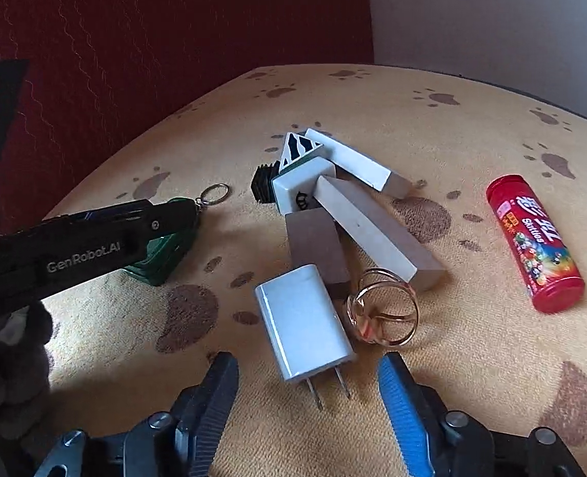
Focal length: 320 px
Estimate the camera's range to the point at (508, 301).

~0.135 m.

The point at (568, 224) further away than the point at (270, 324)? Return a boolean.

True

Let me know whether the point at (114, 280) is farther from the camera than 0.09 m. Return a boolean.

True

